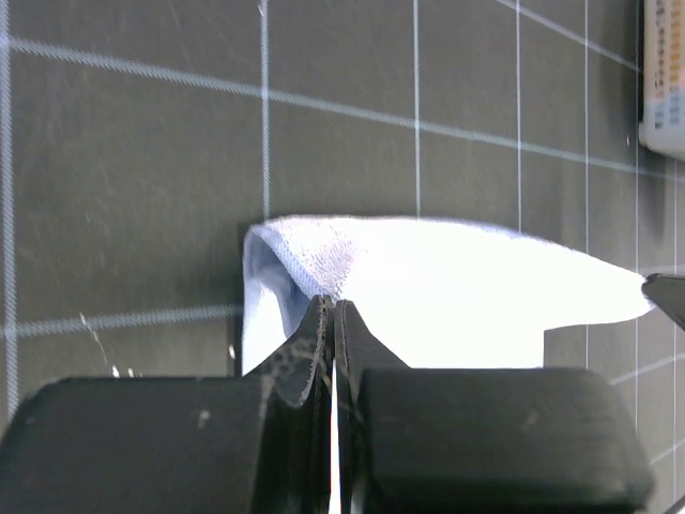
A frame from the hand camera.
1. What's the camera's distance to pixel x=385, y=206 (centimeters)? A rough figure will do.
26cm or so.
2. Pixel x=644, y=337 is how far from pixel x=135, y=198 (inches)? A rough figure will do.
Best guess: 20in.
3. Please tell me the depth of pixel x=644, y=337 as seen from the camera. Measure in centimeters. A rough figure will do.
The depth is 46cm.
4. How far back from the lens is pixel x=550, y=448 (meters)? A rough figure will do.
Approximately 0.03m.
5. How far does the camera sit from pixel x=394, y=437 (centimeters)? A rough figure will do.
The camera is 3cm from pixel x=394, y=437.
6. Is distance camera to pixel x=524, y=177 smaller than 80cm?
Yes.
